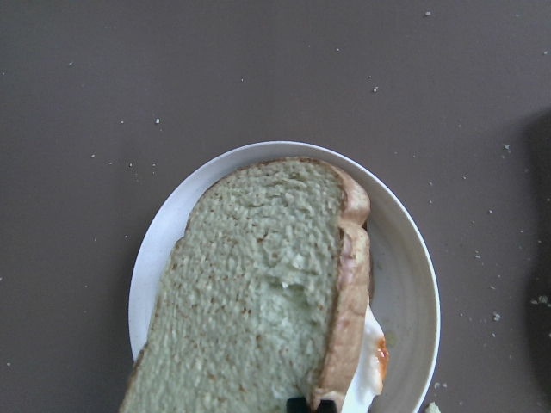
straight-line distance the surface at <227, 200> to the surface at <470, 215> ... 139 mm
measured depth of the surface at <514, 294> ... 212 mm
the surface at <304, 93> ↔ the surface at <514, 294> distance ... 183 mm
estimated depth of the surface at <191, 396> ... 164 mm
